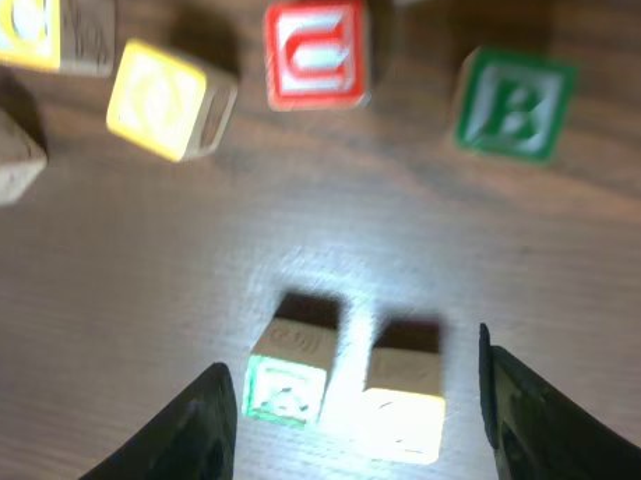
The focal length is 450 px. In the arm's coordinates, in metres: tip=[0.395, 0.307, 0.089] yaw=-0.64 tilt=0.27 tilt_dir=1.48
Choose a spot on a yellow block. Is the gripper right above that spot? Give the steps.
Yellow block: at (18, 0)
Spot straight below the gripper: (378, 266)
Gap right in the picture ≈ -0.117 m
Gap up in the picture ≈ 0.096 m
Picture right, in the arm's axes = (cos(yaw), sin(yaw)) = (cos(-0.64), sin(-0.64)) = (0.802, -0.597)
Picture up, in the arm's axes = (-sin(yaw), cos(yaw)) = (0.597, 0.802)
Move = gap right × picture right + gap up × picture up = -0.117 × (0.802, -0.597) + 0.096 × (0.597, 0.802) = (-0.037, 0.147) m
Target = tip + move = (0.395, 0.307) + (-0.037, 0.147) = (0.358, 0.454) m
Length of the move = √((-0.037)² + 0.147²) = 0.152 m
Lined up (within 0.02 m)? 0.152 ≥ 0.02, so no
